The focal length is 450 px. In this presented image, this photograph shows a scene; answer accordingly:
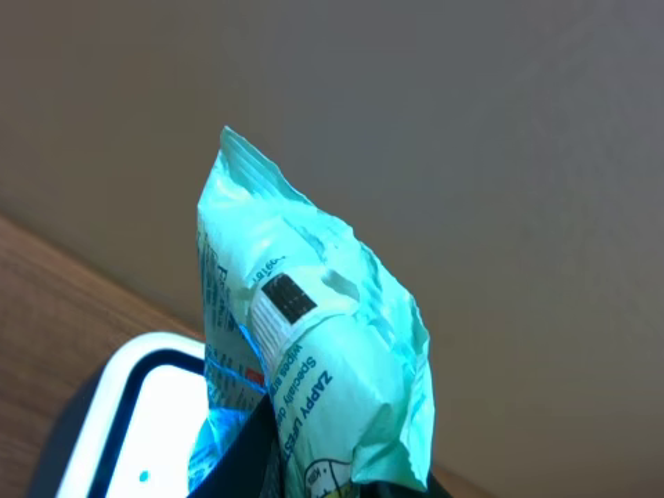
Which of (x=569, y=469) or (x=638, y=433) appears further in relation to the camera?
(x=569, y=469)

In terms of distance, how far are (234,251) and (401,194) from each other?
0.182 metres

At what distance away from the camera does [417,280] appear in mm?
291

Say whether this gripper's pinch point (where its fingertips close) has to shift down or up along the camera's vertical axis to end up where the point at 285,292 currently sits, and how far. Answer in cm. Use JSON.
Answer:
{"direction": "up", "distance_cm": 2.7}

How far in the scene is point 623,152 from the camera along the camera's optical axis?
232mm

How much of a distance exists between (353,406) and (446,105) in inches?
7.59

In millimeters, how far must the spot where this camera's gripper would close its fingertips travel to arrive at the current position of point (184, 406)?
98

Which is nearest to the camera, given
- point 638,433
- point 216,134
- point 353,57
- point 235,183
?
point 235,183

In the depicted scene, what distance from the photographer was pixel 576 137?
22.9 cm

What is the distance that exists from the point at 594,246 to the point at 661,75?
0.102 metres

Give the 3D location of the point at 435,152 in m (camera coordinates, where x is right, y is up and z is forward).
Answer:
(0.054, 0.051, 0.238)

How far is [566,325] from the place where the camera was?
0.313 metres

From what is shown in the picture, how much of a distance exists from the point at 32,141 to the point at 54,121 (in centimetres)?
2.0

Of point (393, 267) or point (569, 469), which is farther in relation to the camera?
point (569, 469)

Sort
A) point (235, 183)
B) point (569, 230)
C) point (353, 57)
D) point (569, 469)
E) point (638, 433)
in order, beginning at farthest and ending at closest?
1. point (569, 469)
2. point (638, 433)
3. point (569, 230)
4. point (353, 57)
5. point (235, 183)

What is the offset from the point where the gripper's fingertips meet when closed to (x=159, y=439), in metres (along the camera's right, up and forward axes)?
(-0.060, -0.034, 0.066)

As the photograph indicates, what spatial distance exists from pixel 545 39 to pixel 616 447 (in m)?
0.369

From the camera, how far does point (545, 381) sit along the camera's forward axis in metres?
0.351

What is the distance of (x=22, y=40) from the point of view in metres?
0.205

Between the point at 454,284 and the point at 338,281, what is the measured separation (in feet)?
0.754

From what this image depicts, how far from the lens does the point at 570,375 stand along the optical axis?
344 mm

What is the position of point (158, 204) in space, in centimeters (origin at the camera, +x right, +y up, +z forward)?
(-10.1, 2.6, 25.9)

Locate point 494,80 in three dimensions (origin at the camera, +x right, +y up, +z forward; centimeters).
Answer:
(7.7, 8.0, 21.4)

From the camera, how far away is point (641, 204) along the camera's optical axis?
9.81 inches

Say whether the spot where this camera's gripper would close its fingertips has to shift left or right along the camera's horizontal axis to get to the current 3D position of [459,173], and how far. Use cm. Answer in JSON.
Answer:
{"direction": "right", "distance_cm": 7.2}

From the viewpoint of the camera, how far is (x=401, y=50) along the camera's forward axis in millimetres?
207

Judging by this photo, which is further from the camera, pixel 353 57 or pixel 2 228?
pixel 2 228
